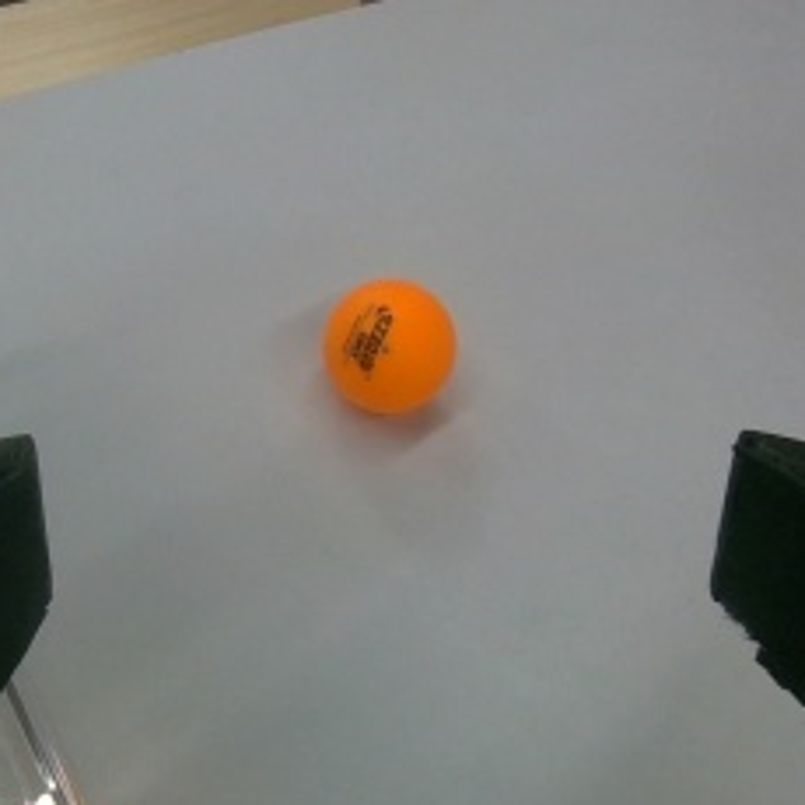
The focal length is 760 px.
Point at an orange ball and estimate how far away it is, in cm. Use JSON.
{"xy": [390, 344], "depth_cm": 21.1}
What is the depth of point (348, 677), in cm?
19.4
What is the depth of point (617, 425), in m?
0.25
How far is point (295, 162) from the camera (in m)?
0.30
